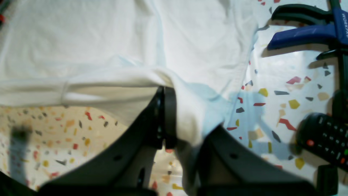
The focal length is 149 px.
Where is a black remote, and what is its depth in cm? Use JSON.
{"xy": [326, 138], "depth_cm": 17.5}
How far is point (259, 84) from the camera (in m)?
0.22
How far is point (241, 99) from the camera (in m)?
0.22
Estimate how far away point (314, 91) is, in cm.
20.5
